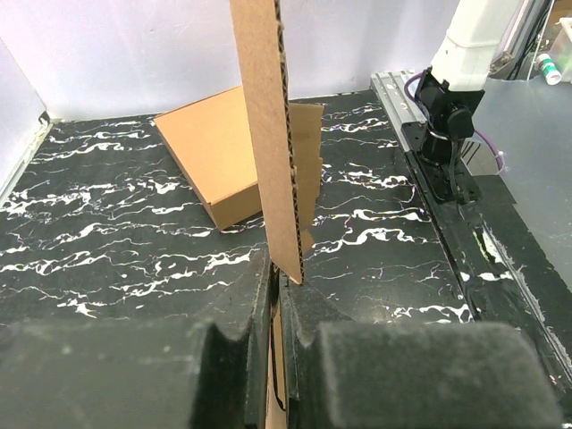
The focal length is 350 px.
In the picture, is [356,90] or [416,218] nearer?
[416,218]

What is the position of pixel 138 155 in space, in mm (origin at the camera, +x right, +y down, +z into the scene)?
(-270, -118, 666)

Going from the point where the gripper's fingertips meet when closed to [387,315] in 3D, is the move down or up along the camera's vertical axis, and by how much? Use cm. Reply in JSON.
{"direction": "down", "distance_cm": 10.1}

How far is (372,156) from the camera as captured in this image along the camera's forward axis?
61.1 cm

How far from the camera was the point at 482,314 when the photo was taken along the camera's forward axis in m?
0.418

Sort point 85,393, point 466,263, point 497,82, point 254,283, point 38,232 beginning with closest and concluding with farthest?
point 85,393, point 254,283, point 466,263, point 38,232, point 497,82

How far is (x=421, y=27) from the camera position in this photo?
0.715m

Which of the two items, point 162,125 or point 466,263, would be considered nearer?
point 466,263

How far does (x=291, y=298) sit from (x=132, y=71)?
0.791m

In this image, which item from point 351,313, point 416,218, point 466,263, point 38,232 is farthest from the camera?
point 38,232

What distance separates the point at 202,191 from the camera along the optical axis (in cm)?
49.9

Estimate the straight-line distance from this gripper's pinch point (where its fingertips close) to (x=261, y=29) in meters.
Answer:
0.097

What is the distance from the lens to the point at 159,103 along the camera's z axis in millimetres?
796

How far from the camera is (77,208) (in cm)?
58.3

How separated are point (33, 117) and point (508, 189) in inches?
36.96

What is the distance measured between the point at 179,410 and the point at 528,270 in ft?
1.742

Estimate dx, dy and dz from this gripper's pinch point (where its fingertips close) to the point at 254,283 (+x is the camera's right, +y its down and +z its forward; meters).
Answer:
(-0.006, 0.001, -0.043)

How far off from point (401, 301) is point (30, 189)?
65.0 cm

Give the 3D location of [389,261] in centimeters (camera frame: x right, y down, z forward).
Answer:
(14.8, 6.0, 47.1)

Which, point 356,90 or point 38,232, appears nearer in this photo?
point 38,232

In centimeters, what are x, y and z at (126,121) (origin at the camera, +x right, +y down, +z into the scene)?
(-32.7, -20.3, 74.5)

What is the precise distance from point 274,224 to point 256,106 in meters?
0.034

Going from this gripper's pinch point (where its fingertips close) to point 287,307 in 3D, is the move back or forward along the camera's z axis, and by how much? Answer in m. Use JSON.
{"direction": "back", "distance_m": 0.060}

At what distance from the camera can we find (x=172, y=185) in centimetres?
60.2

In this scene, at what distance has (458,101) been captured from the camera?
47.9 centimetres

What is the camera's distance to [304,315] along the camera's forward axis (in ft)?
0.271

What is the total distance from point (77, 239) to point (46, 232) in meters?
0.060
